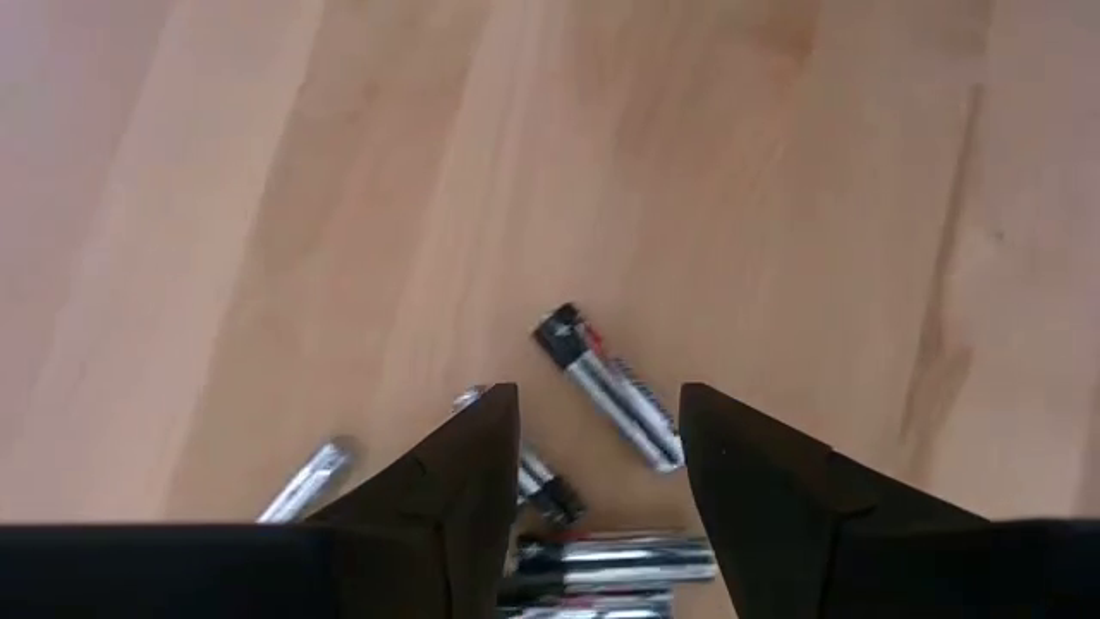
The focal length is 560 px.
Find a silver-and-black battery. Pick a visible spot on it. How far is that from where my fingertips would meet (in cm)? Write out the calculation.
Where the fingertips would meet: at (606, 413), depth ≈ 11.0 cm
Silver-and-black battery: at (568, 336), depth ≈ 14.5 cm
Forward = object depth − fingertip depth = 14.5 − 11.0 = 3.5 cm
Right of the fingertips ≈ -0.7 cm
Down from the fingertips ≈ -1.4 cm
Straight-line distance = √(forward² + right² + down²) = √(3.5² + (-0.7)² + (-1.4)²) = 3.8 cm
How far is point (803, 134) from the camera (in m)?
0.157
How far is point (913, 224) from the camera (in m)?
0.153
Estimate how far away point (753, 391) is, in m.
0.150
